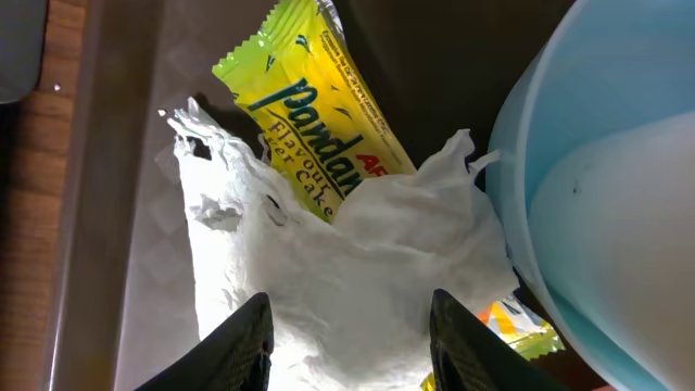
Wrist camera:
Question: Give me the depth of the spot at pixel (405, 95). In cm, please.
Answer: Roughly 12.4 centimeters.

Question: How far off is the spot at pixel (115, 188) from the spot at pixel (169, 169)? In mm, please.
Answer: Roughly 20 millimeters.

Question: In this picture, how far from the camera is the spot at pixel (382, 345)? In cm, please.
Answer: Roughly 10.0 centimeters.

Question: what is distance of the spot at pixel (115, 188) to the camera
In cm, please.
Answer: Roughly 12.3 centimeters.

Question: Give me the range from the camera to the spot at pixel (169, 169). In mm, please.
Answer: Roughly 123 millimeters.

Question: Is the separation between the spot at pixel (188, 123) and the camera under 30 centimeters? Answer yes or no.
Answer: Yes.

